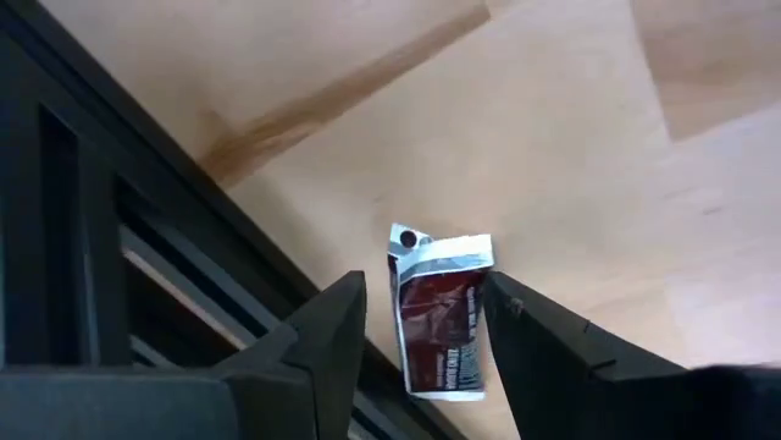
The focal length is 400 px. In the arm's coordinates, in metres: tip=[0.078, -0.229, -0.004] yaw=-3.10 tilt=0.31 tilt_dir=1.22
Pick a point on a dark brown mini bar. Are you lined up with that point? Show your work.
Dark brown mini bar: pixel (442, 323)
Spot straight below the gripper: (430, 283)
Offset right in the image ≈ 0.004 m
Offset up in the image ≈ -0.014 m
Image right, in the arm's axes = (cos(yaw), sin(yaw)) = (cos(-3.10), sin(-3.10)) = (-0.999, -0.042)
Image up, in the arm's axes = (-sin(yaw), cos(yaw)) = (0.042, -0.999)
Move = offset right × image right + offset up × image up = 0.004 × (-0.999, -0.042) + (-0.014) × (0.042, -0.999) = (-0.005, 0.014) m
Target = tip + move = (0.078, -0.229) + (-0.005, 0.014) = (0.073, -0.215) m
Distance to move = √((-0.005)² + 0.014²) = 0.015 m
Lined up (within 0.02 m)? 0.015 < 0.02, so yes
